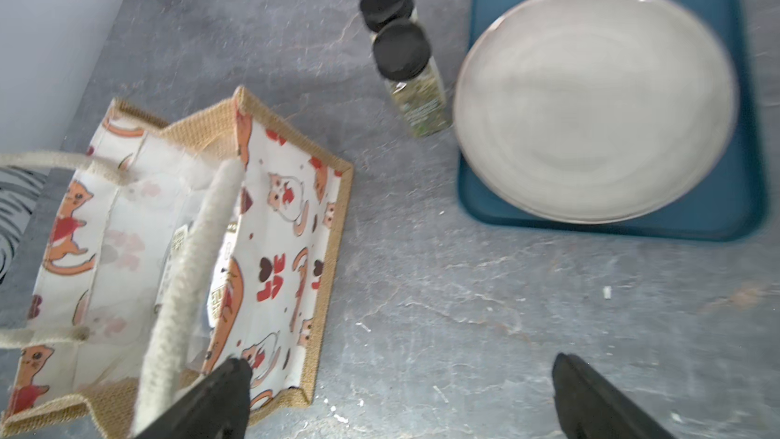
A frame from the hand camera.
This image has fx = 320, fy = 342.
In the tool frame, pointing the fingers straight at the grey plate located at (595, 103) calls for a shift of 6.5 in to the right and 1.2 in up.
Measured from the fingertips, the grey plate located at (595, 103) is 10.7 in away.
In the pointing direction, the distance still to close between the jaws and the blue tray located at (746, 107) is 7.2 in.
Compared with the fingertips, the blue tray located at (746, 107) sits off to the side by 10.4 in to the right.
